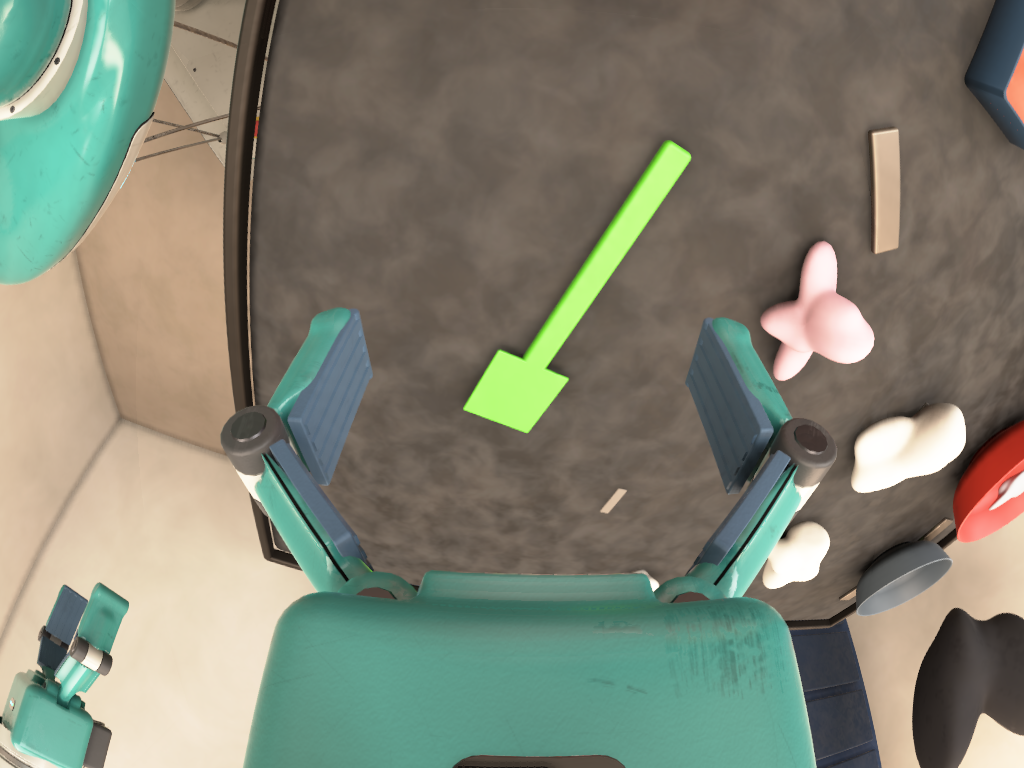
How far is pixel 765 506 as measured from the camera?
7.9 cm

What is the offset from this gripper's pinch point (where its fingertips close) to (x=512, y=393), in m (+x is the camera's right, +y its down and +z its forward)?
(-0.005, 0.020, 0.290)

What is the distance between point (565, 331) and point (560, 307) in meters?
0.023

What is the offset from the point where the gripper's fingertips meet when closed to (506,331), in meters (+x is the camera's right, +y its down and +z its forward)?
(-0.010, -0.032, 0.259)

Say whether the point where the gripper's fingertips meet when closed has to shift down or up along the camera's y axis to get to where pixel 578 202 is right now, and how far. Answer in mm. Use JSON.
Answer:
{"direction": "up", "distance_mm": 116}

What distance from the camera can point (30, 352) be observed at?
100.4 cm

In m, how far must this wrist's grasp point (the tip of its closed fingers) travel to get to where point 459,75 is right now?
0.228

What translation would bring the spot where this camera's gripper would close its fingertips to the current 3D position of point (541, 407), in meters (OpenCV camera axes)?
(0.021, 0.033, 0.300)

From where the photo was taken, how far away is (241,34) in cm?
21.9

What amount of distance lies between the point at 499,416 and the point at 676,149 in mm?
277

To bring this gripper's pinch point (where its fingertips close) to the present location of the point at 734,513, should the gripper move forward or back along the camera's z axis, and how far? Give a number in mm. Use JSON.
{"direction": "back", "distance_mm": 57}

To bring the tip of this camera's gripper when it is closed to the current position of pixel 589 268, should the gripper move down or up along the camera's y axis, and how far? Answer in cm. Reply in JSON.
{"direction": "up", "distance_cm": 7.4}

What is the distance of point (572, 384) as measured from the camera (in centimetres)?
43.0

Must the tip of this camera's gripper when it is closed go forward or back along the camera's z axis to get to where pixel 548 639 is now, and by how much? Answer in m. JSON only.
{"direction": "back", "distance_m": 0.085}

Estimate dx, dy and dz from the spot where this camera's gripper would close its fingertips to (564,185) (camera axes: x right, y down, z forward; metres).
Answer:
(0.031, -0.126, 0.175)

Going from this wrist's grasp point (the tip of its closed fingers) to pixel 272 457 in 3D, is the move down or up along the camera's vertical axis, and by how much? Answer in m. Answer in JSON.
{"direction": "down", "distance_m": 0.027}

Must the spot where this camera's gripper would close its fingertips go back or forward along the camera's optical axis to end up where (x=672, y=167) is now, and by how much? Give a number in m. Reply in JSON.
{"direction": "forward", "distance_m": 0.152}

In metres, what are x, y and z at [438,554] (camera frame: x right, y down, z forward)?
(-0.105, 0.243, 0.647)

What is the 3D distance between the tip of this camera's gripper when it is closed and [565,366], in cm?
28.4
